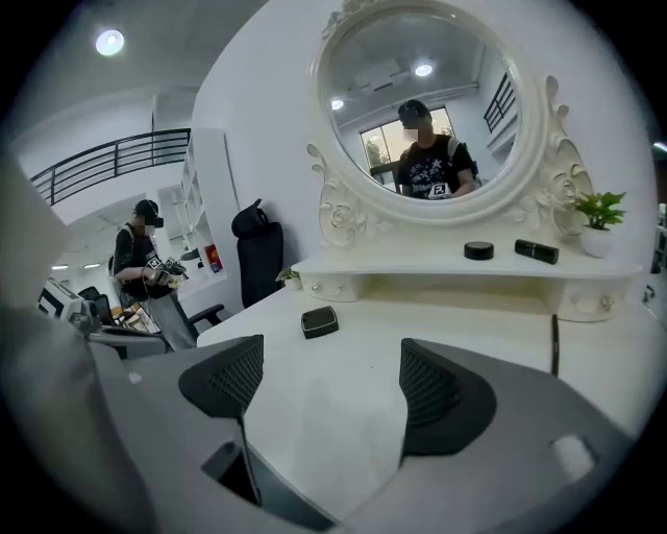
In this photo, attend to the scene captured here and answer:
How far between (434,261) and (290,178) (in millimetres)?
622

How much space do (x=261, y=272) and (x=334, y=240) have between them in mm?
499

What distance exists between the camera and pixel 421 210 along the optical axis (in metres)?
0.281

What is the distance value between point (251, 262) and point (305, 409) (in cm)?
83.3

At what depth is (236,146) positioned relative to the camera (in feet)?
2.714

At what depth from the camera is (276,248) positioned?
0.675 m

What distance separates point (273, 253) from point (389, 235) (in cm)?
52.2

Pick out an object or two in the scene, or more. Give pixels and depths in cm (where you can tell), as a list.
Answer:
- raised shelf (418, 268): 23.3 cm
- mirror (433, 108)
- pot (479, 249)

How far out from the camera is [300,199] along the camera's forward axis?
2.021ft

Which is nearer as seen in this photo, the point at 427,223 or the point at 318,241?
the point at 427,223

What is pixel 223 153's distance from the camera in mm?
918

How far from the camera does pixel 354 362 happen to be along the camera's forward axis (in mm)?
197

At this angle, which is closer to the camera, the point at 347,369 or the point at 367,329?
the point at 347,369

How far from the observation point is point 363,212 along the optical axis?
1.240 feet

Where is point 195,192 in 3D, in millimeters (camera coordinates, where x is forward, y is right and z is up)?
(995, -1118, 584)

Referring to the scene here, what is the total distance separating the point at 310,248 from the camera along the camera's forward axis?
677 mm

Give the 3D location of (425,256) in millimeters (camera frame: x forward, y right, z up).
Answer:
(272, 179, 14)

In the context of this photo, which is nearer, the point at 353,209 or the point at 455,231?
the point at 455,231
